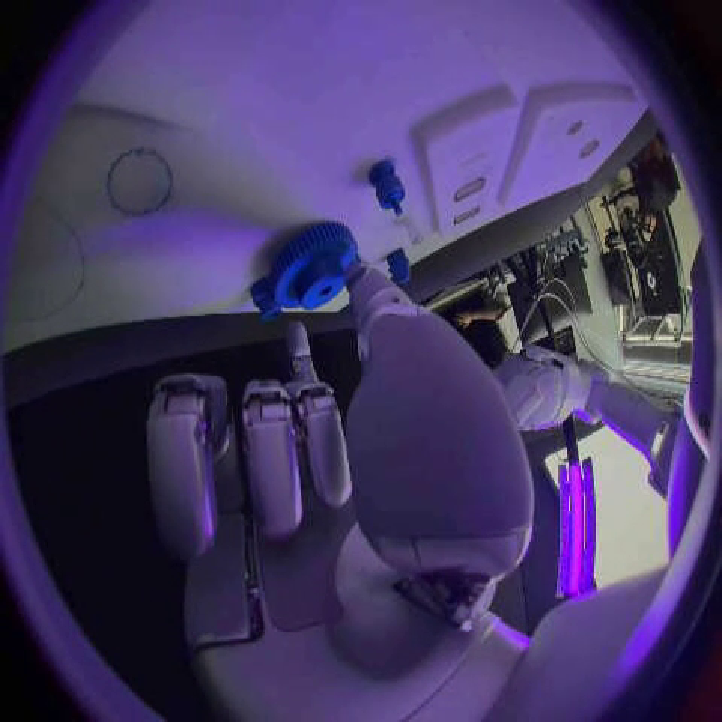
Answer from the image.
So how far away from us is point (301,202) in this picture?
8.5 centimetres.
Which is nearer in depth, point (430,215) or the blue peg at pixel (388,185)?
The blue peg at pixel (388,185).
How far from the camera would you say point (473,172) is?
9.0 centimetres.
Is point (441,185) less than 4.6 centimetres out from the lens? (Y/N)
N.
